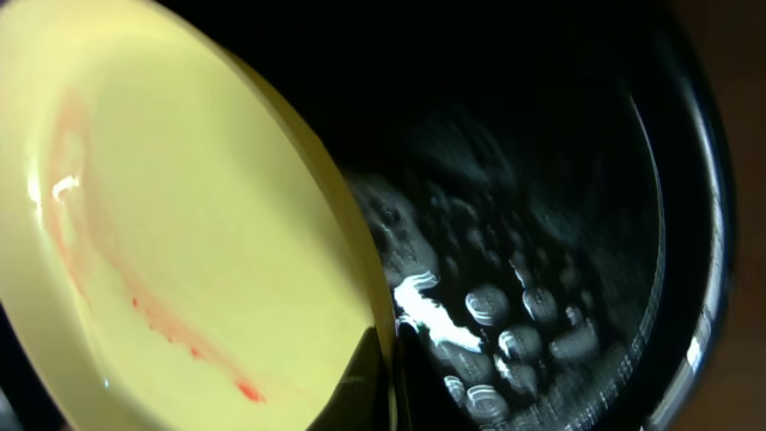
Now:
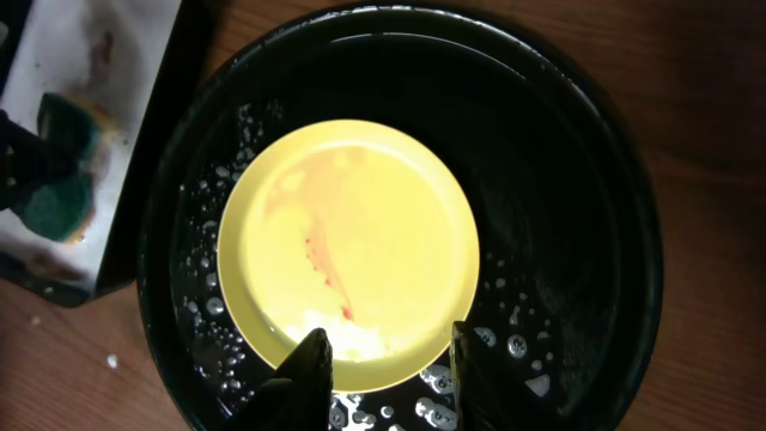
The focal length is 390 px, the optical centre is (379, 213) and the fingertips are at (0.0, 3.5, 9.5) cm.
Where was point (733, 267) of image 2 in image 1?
out of view
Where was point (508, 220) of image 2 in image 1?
[460, 145]
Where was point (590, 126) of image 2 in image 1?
out of view
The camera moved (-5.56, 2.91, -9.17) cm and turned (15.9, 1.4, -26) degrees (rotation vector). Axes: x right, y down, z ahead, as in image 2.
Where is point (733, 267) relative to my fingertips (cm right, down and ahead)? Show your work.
Same point in image 1: out of view, so can't triangulate
Depth ≈ 23.5 cm
Right of the camera ≈ 21.6 cm
Down from the camera ≈ 3.3 cm
Offset = (right, down, depth) - fingertips = (21.6, 3.3, 23.5) - (0.0, 3.5, 9.5) = (21.6, -0.2, 14.0) cm
Is that point where the fingertips would close? no
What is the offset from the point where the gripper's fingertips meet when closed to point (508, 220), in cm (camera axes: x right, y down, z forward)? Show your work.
Same point in image 1: (460, 145)
Lens distortion: small
Corrected for the turn = (460, 145) rotated by (-15.9, -1.4, 26) degrees = (448, 291)
Shift in y = 291 - 220 = 71 px
Pixels from centre = 291 - 213 = 78 px
Depth = (focal length · move down - pixels from centre · move ahead) / shift = (390 · 2.91 - 78 · (-9.17)) / 71 = (1134.9 - (-715.26)) / 71 = 1850.16 / 71 = 26.1 cm
Right of the camera = (x - centre x) · depth / focal length = (508 - 379) · 26.1 / 390 = 8.6 cm
Down from the camera = (y - centre y) · depth / focal length = (220 - 213) · 26.1 / 390 = 0.5 cm
Offset = (right, down, depth) - fingertips = (8.6, 0.5, 26.1) - (0.0, 3.5, 9.5) = (8.6, -3.0, 16.6) cm
Is that point where the fingertips would close? no
